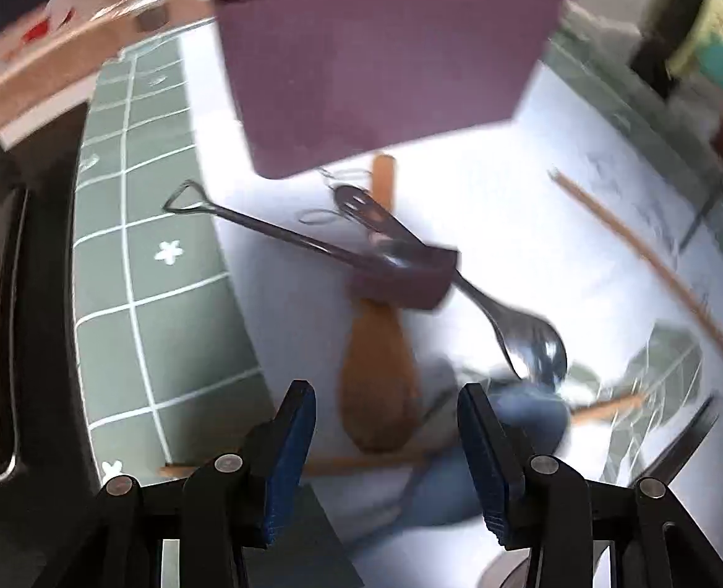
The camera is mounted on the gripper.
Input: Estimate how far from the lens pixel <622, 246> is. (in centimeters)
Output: 18.4
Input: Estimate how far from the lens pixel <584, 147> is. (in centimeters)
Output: 22.6
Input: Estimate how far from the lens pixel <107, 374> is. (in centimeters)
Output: 13.9
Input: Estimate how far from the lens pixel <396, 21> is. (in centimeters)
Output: 13.0
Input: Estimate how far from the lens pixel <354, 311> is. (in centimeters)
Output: 16.1
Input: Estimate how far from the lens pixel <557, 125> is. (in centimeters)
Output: 23.4
